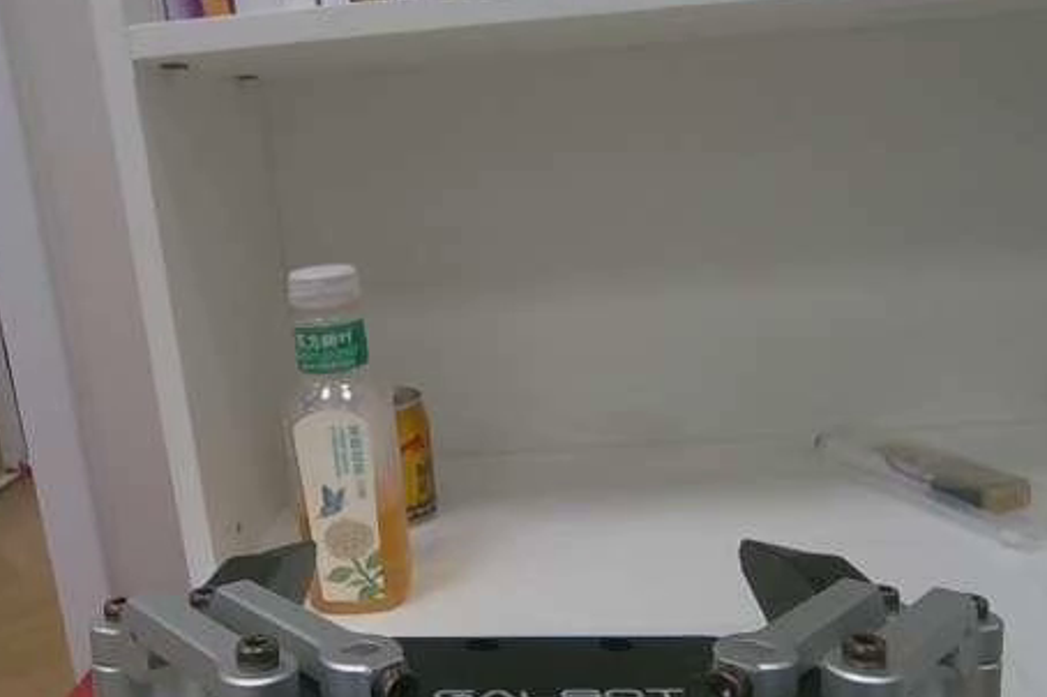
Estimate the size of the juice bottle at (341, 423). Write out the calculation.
Real span ~ 20.2 cm
Edge pixels: (321, 266), (365, 609)
Span in the image = sqrt((365 - 321)**2 + (609 - 266)**2) = 346 px
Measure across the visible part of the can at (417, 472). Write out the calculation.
Real span ~ 9.8 cm
Edge pixels: (409, 385), (422, 521)
Span in the image = sqrt((422 - 409)**2 + (521 - 385)**2) = 137 px
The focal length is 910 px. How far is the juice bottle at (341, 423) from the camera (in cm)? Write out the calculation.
Depth = focal length * real span / span in the image = 910 * 20.2 / 346 = 53.1 cm
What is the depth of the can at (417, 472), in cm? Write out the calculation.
Depth = focal length * real span / span in the image = 910 * 9.8 / 137 = 65.1 cm
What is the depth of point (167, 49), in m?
0.491
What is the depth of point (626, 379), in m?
0.764
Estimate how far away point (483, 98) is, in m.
0.715
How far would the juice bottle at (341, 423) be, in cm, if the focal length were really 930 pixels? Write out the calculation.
Depth = focal length * real span / span in the image = 930 * 20.2 / 346 = 54.3 cm
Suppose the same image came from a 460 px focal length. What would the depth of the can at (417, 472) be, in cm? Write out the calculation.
Depth = focal length * real span / span in the image = 460 * 9.8 / 137 = 32.9 cm
